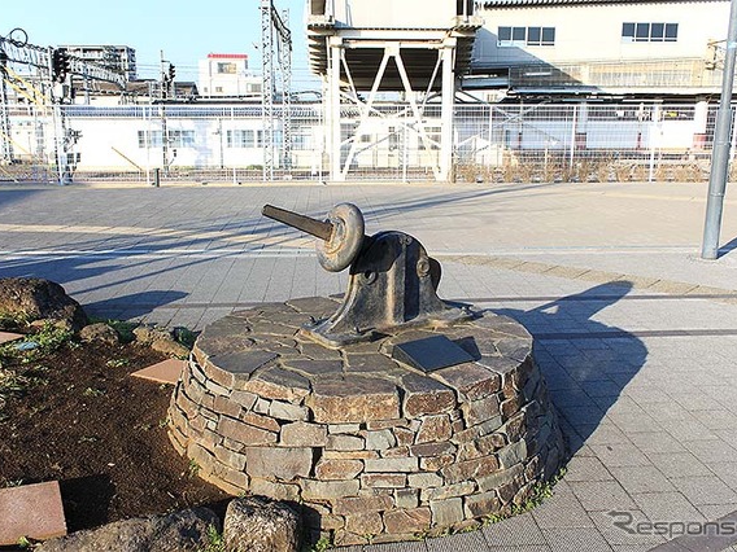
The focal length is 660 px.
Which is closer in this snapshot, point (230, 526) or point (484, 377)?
point (230, 526)

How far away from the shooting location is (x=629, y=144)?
23.7m

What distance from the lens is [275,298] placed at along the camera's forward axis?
25.0ft

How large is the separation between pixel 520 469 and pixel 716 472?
49.9 inches

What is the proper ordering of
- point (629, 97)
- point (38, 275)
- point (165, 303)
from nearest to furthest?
point (165, 303) → point (38, 275) → point (629, 97)

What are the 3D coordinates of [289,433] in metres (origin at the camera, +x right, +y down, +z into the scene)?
(-0.40, 0.80, 3.33)

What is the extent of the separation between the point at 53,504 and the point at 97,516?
0.21 m

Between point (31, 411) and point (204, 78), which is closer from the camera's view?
point (31, 411)

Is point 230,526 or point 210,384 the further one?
point 210,384

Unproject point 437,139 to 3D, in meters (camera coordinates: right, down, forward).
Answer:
(2.71, -5.35, 25.85)

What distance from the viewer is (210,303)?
7.43 m

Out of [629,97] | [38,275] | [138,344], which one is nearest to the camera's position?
[138,344]

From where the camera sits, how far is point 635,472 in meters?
3.90

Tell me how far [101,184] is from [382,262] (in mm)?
20046

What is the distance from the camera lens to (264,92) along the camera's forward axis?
961 inches

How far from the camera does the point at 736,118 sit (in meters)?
23.4

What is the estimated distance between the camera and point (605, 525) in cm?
337

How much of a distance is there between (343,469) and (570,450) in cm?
166

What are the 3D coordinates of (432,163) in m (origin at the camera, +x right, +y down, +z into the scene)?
(2.33, -4.08, 24.03)

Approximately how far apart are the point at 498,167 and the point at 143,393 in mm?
19671

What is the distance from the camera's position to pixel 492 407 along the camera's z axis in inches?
140

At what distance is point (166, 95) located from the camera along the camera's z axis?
4184 cm

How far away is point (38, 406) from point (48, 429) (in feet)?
1.28
